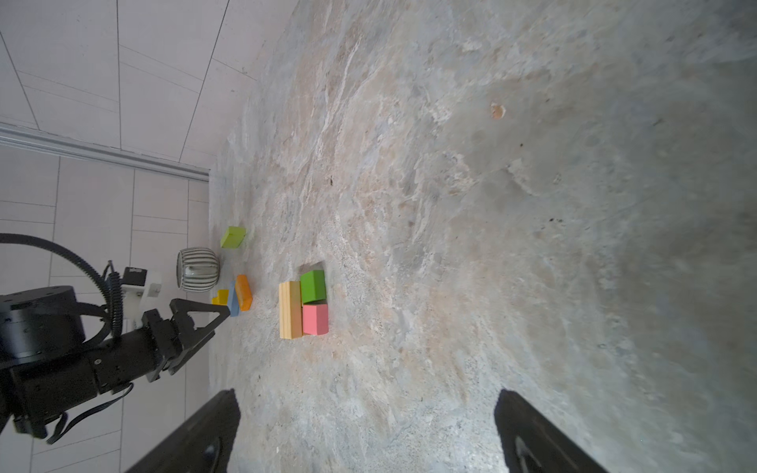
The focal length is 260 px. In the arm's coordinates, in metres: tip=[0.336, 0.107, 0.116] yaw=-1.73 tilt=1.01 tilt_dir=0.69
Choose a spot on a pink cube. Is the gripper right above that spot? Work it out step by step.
Pink cube: at (314, 312)
Going straight down, the gripper lands at: (490, 358)
Gap right in the picture ≈ -0.179 m
Gap up in the picture ≈ 0.017 m
Picture right, in the arm's axes = (cos(yaw), sin(yaw)) = (cos(-1.73), sin(-1.73)) = (-0.159, -0.987)
Picture up, in the arm's axes = (-sin(yaw), cos(yaw)) = (0.987, -0.159)
Move = gap right × picture right + gap up × picture up = -0.179 × (-0.159, -0.987) + 0.017 × (0.987, -0.159) = (0.045, 0.174) m
New position = tip + move = (0.336, 0.107) + (0.045, 0.174) = (0.381, 0.281) m
Length of the move = √(0.045² + 0.174²) = 0.180 m
Lined up (within 0.02 m)? 0.180 ≥ 0.02, so no
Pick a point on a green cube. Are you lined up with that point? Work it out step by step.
Green cube: at (311, 281)
Going straight down, the gripper lands at: (490, 358)
Gap right in the picture ≈ -0.182 m
Gap up in the picture ≈ 0.048 m
Picture right, in the arm's axes = (cos(yaw), sin(yaw)) = (cos(-1.73), sin(-1.73)) = (-0.159, -0.987)
Picture up, in the arm's axes = (-sin(yaw), cos(yaw)) = (0.987, -0.159)
Move = gap right × picture right + gap up × picture up = -0.182 × (-0.159, -0.987) + 0.048 × (0.987, -0.159) = (0.076, 0.172) m
New position = tip + move = (0.336, 0.107) + (0.076, 0.172) = (0.412, 0.279) m
Length of the move = √(0.076² + 0.172²) = 0.188 m
Lined up (within 0.02 m)? 0.188 ≥ 0.02, so no
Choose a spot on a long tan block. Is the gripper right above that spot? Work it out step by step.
Long tan block: at (290, 306)
Going straight down, the gripper lands at: (490, 358)
Gap right in the picture ≈ -0.206 m
Gap up in the picture ≈ 0.023 m
Picture right, in the arm's axes = (cos(yaw), sin(yaw)) = (cos(-1.73), sin(-1.73)) = (-0.159, -0.987)
Picture up, in the arm's axes = (-sin(yaw), cos(yaw)) = (0.987, -0.159)
Move = gap right × picture right + gap up × picture up = -0.206 × (-0.159, -0.987) + 0.023 × (0.987, -0.159) = (0.055, 0.200) m
New position = tip + move = (0.336, 0.107) + (0.055, 0.200) = (0.391, 0.307) m
Length of the move = √(0.055² + 0.200²) = 0.207 m
Lined up (within 0.02 m)? 0.207 ≥ 0.02, so no
